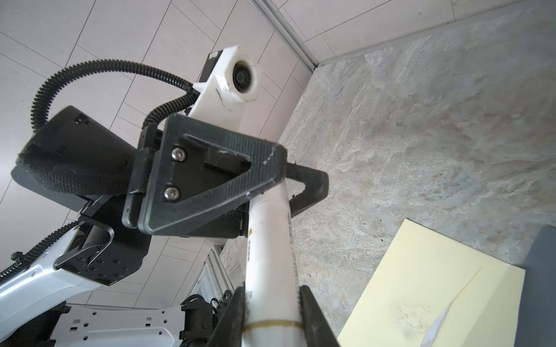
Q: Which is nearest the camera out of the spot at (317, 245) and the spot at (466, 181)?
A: The spot at (466, 181).
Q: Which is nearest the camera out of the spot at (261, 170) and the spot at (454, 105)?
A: The spot at (261, 170).
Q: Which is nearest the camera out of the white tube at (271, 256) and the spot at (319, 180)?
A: The white tube at (271, 256).
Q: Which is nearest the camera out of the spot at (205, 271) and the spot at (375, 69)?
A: The spot at (375, 69).
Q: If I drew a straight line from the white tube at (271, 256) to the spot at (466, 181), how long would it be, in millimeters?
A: 329 millimetres.
